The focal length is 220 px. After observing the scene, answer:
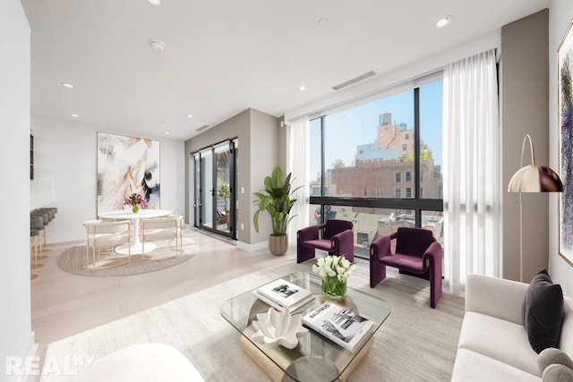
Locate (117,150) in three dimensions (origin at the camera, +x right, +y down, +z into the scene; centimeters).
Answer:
(-464, -111, 595)

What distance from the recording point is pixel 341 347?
1.36m

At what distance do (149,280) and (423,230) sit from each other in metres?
3.90

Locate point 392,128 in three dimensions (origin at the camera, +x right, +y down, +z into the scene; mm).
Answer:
(1649, -974, 3359)

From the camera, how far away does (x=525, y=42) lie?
2.14 m

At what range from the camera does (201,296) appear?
8.67 feet

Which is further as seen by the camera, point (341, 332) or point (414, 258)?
point (414, 258)

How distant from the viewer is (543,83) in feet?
6.75

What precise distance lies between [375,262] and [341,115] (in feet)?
8.75

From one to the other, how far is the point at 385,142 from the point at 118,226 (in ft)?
15.2

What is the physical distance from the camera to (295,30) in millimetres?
2303

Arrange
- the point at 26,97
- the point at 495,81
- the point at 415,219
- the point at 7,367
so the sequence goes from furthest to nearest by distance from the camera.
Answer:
the point at 415,219, the point at 495,81, the point at 26,97, the point at 7,367

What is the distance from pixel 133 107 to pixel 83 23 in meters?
2.54

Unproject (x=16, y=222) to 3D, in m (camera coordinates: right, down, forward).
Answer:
(-1.87, 0.22, 1.50)

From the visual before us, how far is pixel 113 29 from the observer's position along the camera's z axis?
2.27 meters

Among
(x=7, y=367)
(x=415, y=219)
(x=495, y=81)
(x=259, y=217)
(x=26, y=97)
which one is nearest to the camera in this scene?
(x=7, y=367)

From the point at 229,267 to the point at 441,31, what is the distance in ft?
13.9

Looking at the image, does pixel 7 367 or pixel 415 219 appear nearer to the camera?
pixel 7 367

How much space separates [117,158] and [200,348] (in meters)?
6.13

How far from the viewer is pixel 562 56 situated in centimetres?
165

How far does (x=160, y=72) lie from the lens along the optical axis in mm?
3127

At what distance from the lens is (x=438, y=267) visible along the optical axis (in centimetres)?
241

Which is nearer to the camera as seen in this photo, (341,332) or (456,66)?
(341,332)
